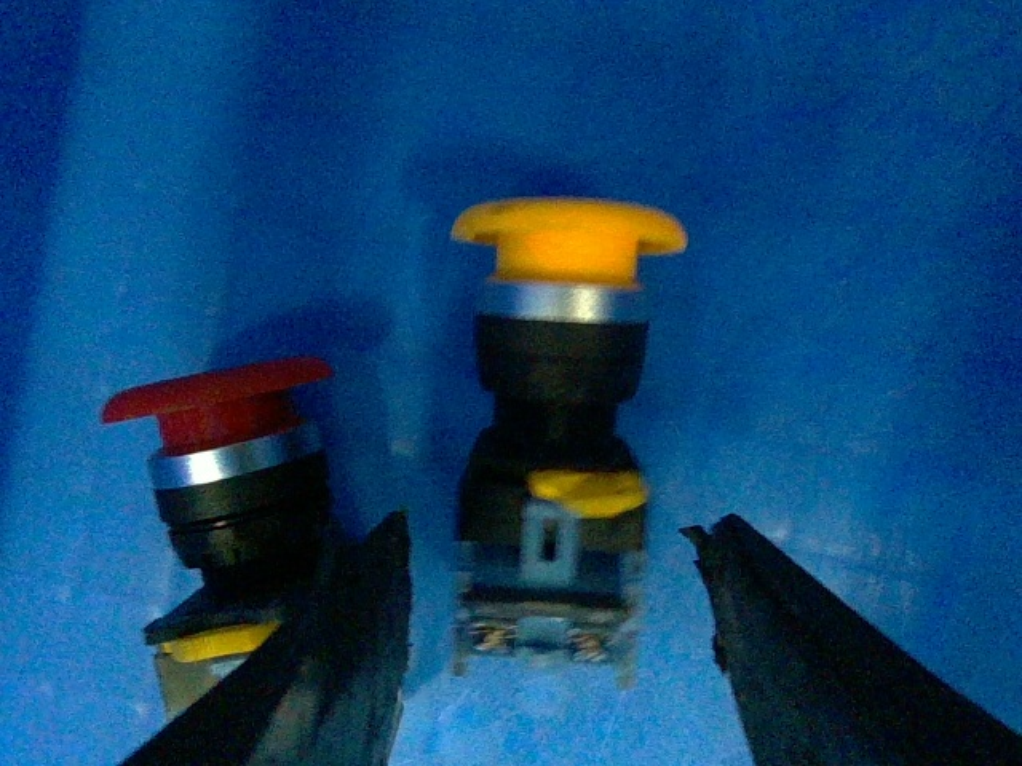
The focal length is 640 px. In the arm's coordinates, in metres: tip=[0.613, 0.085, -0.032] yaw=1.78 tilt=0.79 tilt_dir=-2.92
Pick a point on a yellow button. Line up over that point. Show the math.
Yellow button: pixel (551, 463)
Spot straight below the gripper: (559, 534)
Offset right in the image ~ -0.002 m
Offset up in the image ~ 0.012 m
Image right, in the arm's axes = (cos(yaw), sin(yaw)) = (cos(1.78), sin(1.78)) = (-0.208, 0.978)
Image up, in the arm's axes = (-sin(yaw), cos(yaw)) = (-0.978, -0.208)
Move = offset right * image right + offset up * image up = -0.002 * (-0.208, 0.978) + 0.012 * (-0.978, -0.208) = (-0.011, -0.004) m
Goal = tip + move = (0.613, 0.085) + (-0.011, -0.004) = (0.602, 0.081) m
Length of the move = sqrt((-0.011)**2 + (-0.004)**2) = 0.012 m
Lined up before the move (within 0.02 m)? 0.012 < 0.02, so yes
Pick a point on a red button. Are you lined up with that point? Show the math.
Red button: pixel (225, 463)
Spot straight below the gripper: (559, 534)
Offset right in the image ~ -0.057 m
Offset up in the image ~ 0.011 m
Image right, in the arm's axes = (cos(yaw), sin(yaw)) = (cos(1.78), sin(1.78)) = (-0.208, 0.978)
Image up, in the arm's axes = (-sin(yaw), cos(yaw)) = (-0.978, -0.208)
Move = offset right * image right + offset up * image up = -0.057 * (-0.208, 0.978) + 0.011 * (-0.978, -0.208) = (0.001, -0.058) m
Goal = tip + move = (0.613, 0.085) + (0.001, -0.058) = (0.614, 0.027) m
Length of the move = sqrt(0.001**2 + (-0.058)**2) = 0.058 m
Lined up (within 0.02 m)? 0.058 >= 0.02, so no
